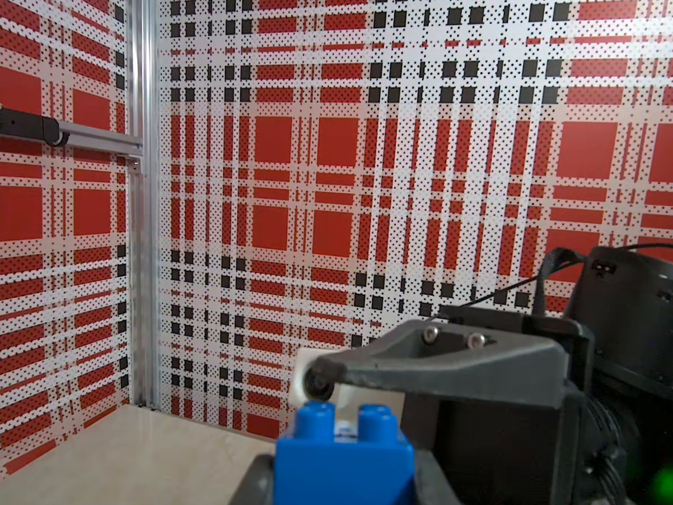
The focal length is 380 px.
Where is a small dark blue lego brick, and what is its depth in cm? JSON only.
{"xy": [342, 479], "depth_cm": 8.2}
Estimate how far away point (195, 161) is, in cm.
69.1
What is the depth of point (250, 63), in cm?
64.0
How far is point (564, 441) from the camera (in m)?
0.126
